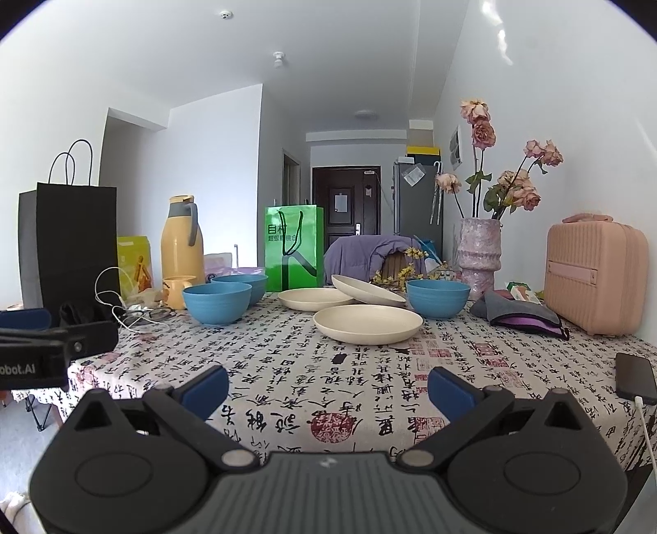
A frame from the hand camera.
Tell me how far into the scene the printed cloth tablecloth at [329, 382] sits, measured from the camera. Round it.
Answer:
14 inches.
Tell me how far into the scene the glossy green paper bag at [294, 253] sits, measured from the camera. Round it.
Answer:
36 inches.
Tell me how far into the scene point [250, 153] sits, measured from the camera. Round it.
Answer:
115 inches.
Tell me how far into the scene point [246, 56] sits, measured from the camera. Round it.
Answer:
85 inches.
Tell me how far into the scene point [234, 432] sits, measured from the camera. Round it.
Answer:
11 inches.
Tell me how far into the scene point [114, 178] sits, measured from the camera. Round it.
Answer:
127 inches.
